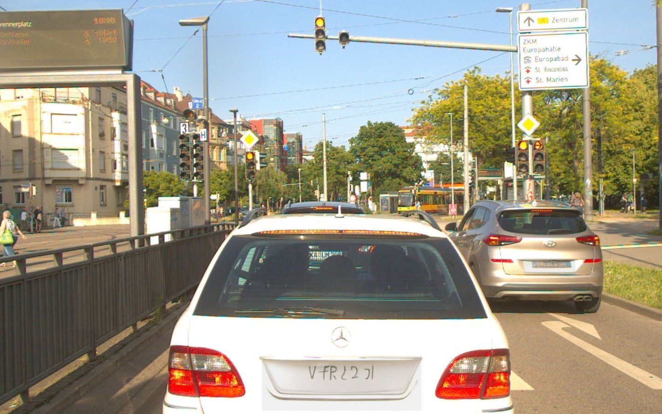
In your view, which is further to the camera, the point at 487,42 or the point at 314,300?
the point at 487,42

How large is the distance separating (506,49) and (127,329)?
14.5 meters

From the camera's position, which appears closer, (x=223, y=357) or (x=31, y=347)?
(x=223, y=357)

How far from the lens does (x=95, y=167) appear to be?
7692 cm

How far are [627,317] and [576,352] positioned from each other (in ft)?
9.39

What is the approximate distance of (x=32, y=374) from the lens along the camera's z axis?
5.06 m

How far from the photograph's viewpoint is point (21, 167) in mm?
74623

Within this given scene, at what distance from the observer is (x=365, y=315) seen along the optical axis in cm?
334

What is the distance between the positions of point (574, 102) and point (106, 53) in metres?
39.3

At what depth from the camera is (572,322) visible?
10055mm

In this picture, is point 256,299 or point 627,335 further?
point 627,335

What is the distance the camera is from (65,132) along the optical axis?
74200 mm

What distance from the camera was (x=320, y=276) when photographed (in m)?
3.45

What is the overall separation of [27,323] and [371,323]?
8.83 feet

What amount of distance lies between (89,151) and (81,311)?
73.6 metres

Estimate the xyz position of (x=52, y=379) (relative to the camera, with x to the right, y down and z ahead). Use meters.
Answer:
(-2.08, 1.22, 5.59)

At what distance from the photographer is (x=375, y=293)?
360 centimetres

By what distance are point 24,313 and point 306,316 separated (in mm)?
2518

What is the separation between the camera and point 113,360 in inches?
253

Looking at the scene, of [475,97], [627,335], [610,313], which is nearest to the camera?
[627,335]

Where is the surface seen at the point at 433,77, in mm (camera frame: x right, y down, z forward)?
(4145, -5017, 30264)

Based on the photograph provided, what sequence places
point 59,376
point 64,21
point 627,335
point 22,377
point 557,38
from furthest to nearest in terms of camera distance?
point 557,38, point 627,335, point 64,21, point 59,376, point 22,377

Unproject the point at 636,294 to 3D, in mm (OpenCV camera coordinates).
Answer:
(4955, 1353, 12031)
